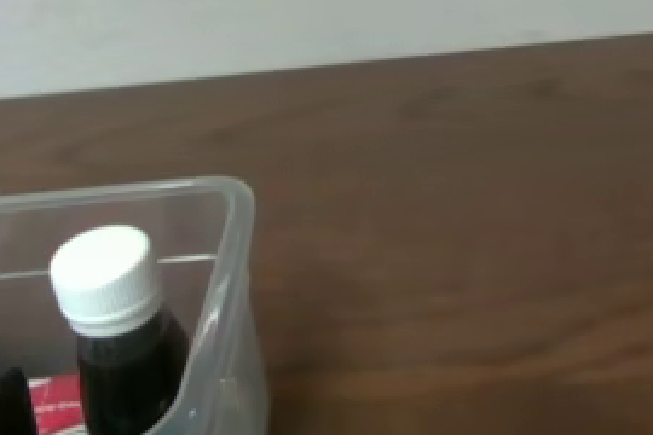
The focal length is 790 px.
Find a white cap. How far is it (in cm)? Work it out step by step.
Position in the image: (102, 262)
Endpoints: (90, 230), (124, 333)
Span in pixels = sqrt((124 - 90)**2 + (333 - 230)**2) = 108 px
Real span ~ 3.3 cm
Distance = focal length * real span / span in pixels = 790 * 3.3 / 108 = 24.1 cm
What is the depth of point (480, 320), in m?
0.358
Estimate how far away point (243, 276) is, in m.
0.254
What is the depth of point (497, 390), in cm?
32.0
